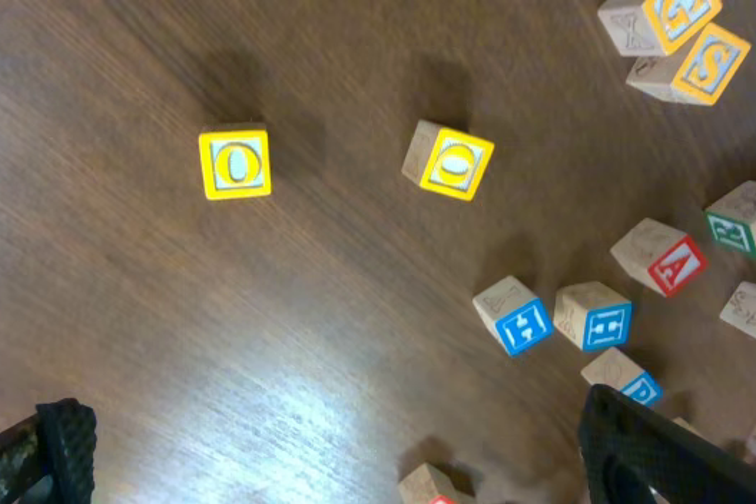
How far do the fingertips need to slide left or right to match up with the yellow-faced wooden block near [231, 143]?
40 mm to the left
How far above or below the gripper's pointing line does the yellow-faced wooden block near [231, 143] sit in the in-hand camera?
27 mm up
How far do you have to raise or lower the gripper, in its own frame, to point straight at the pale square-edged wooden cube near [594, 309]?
77 mm down
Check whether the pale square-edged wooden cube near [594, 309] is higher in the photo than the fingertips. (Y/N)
Y
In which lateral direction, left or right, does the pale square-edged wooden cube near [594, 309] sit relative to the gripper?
Right
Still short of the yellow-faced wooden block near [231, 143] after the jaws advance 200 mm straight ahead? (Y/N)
N
